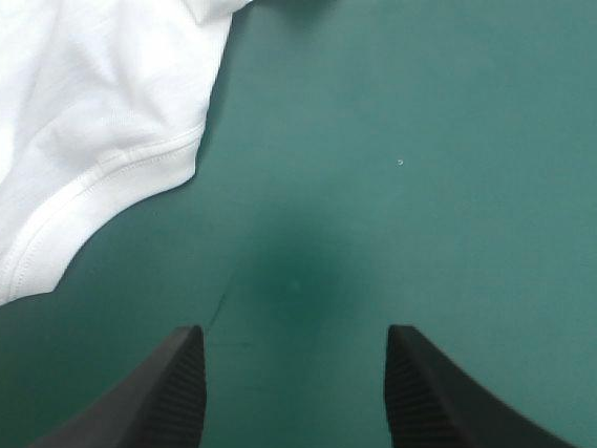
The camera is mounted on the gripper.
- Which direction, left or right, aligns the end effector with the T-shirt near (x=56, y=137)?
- Left for the T-shirt near (x=56, y=137).
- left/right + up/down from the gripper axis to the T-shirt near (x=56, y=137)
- The gripper should go 11.1 cm to the left and 2.5 cm up.
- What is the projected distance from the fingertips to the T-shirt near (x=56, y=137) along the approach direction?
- 14.4 cm.
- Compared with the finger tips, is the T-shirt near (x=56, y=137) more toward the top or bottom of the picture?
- The T-shirt near (x=56, y=137) is nearer the top of the picture than the finger tips.
